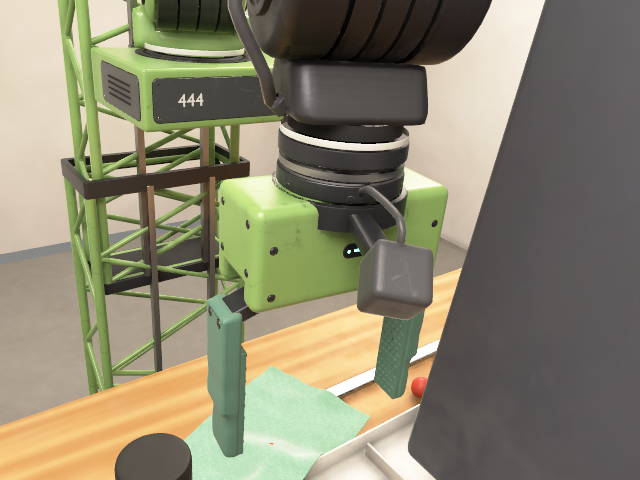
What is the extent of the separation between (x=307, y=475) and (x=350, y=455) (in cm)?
6.0

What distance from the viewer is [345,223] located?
0.817 feet

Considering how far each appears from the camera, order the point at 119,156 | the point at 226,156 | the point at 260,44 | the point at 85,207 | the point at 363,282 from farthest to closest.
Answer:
the point at 226,156, the point at 119,156, the point at 85,207, the point at 260,44, the point at 363,282

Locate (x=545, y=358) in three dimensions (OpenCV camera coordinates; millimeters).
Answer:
(177, 93, 431)

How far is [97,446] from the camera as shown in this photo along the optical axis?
605 millimetres

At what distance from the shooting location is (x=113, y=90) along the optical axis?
0.764 metres

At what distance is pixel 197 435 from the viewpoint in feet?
2.066

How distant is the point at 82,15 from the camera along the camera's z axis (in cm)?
80.4

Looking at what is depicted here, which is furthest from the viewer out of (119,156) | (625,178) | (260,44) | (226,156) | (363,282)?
(226,156)

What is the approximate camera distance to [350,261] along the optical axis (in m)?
0.270

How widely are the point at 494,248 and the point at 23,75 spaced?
2343mm

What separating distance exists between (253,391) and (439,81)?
245.8 cm

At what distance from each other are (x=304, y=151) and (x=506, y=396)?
32.0cm

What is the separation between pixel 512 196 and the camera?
44.5 cm

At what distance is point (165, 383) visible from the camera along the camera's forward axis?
70.7 centimetres

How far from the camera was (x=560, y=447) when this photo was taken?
42.5cm

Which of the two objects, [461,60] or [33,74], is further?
[461,60]

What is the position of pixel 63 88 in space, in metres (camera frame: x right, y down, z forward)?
(-1.100, -0.649, 2.353)

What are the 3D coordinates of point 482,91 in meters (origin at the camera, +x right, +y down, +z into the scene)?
(0.781, -0.714, 2.638)

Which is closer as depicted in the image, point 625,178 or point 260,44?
point 260,44

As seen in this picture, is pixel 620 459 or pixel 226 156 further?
pixel 226 156

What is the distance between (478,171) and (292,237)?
2.648 meters

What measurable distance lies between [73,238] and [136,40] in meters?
0.434
